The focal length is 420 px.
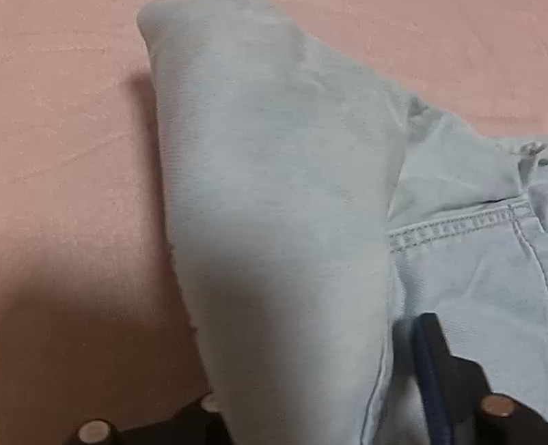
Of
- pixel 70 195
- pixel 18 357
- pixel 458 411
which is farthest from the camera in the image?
pixel 70 195

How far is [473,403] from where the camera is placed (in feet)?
0.25

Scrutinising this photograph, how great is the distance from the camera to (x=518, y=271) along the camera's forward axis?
0.476 feet

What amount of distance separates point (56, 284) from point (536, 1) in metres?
0.48

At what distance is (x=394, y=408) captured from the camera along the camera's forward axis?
0.11m

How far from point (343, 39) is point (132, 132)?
107 millimetres

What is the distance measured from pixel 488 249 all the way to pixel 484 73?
12.4 centimetres

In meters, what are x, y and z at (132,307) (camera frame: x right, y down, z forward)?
(-0.040, 0.023, 0.111)

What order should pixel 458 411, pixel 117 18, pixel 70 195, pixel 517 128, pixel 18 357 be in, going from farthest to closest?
pixel 517 128 → pixel 117 18 → pixel 70 195 → pixel 18 357 → pixel 458 411

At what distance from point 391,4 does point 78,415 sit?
0.24 m

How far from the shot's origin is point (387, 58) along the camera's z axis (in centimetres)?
18.5

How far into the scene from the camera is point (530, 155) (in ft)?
0.57

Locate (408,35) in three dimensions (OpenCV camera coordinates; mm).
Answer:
(69, -103, 203)

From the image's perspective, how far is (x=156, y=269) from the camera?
0.12 metres

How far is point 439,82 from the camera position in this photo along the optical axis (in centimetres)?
19.0

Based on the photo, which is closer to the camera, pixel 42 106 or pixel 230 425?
pixel 230 425

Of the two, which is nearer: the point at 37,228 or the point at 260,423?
the point at 260,423

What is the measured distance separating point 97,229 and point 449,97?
0.17 m

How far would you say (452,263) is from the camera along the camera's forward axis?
14.0 centimetres

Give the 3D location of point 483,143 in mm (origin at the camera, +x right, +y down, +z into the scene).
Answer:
(90, -35, 163)

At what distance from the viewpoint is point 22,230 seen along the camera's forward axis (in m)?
0.11

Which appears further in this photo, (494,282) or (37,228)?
(494,282)
